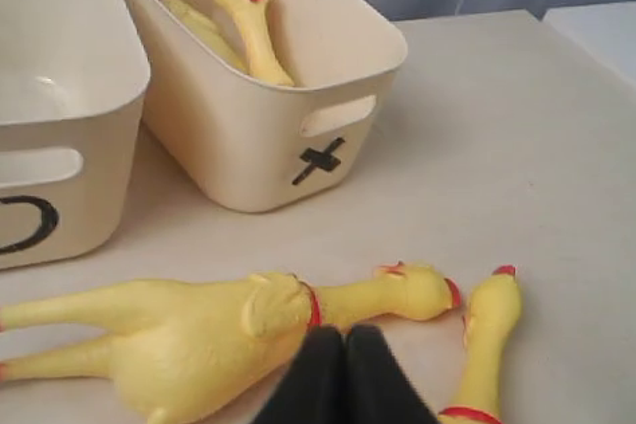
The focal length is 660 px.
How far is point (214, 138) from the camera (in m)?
0.503
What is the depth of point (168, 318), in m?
0.370
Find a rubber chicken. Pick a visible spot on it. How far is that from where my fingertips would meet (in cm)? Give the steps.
Where the fingertips would meet: pixel (348, 372), depth ~ 12.0 cm
Rubber chicken: pixel (184, 346), depth ~ 36.7 cm
Ahead = object depth - fingertip depth = 36.7 - 12.0 = 24.7 cm
Right of the fingertips ~ -8.7 cm
Down from the fingertips ~ 5.1 cm
Total distance = sqrt(ahead**2 + right**2 + down**2) = sqrt(24.7**2 + (-8.7)**2 + 5.1**2) = 26.7 cm
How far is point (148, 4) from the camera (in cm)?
49.8
